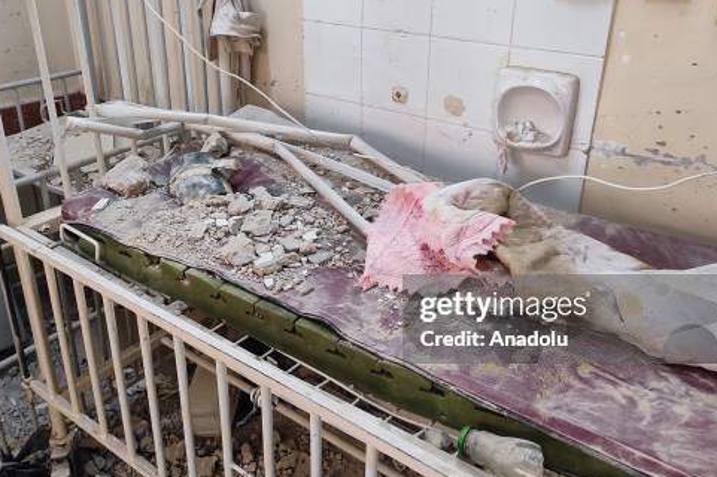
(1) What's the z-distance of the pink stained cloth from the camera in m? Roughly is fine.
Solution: 1.4 metres
